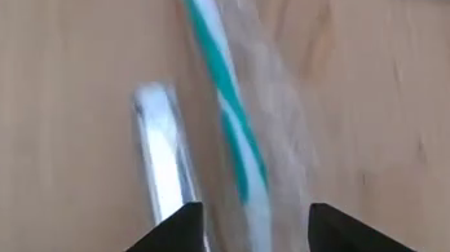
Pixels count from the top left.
The off-center distance of the small silvery tube at (168, 176) from the gripper centerline is 27 millimetres to the left.
The along-axis distance from the fingertips to the small silvery tube at (168, 176) works out to 25 millimetres.
